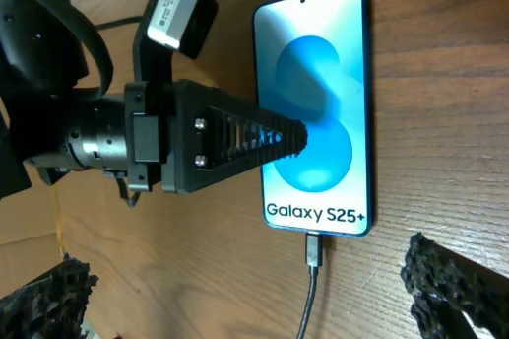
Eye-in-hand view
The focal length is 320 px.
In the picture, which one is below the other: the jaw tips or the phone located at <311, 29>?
The jaw tips.
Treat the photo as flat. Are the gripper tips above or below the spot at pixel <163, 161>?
Below.
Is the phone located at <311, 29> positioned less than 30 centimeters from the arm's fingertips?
Yes.
